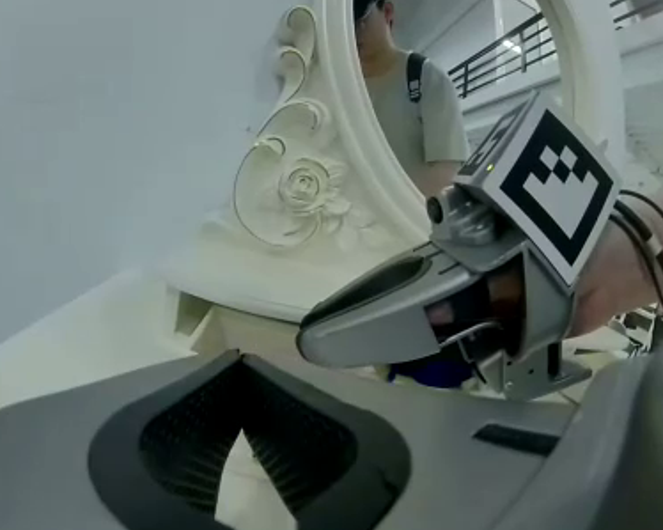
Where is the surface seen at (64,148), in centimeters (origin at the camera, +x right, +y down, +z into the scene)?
(-40.4, -17.3, 25.1)

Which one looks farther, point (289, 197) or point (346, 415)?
point (289, 197)

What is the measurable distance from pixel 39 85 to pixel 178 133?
0.30m

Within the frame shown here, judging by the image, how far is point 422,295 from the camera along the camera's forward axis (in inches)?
5.25

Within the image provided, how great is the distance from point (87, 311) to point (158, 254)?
13.5 centimetres

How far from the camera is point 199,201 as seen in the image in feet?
1.04

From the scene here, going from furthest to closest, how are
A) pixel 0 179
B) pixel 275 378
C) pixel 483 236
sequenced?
pixel 0 179 > pixel 483 236 > pixel 275 378

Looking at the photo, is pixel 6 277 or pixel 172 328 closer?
pixel 172 328

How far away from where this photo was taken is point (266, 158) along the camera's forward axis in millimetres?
298

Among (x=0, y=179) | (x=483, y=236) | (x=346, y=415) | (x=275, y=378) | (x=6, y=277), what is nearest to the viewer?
(x=346, y=415)

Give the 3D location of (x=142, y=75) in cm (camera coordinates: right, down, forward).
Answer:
(-25.1, -26.7, 25.1)

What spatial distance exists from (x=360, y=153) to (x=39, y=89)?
53.7cm

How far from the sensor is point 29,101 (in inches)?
8.05

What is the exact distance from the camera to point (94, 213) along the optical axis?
0.29 metres

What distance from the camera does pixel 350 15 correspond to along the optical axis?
0.885 ft

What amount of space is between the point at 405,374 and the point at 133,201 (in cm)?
43.1

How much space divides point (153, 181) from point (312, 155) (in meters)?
0.23

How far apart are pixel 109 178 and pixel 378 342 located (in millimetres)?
402

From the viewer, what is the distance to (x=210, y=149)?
30.3cm

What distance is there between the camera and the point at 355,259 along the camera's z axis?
0.36m

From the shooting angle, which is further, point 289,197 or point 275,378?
point 289,197

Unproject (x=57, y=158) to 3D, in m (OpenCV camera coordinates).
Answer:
(-0.422, -0.157, 0.252)

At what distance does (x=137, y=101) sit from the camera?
0.856 ft
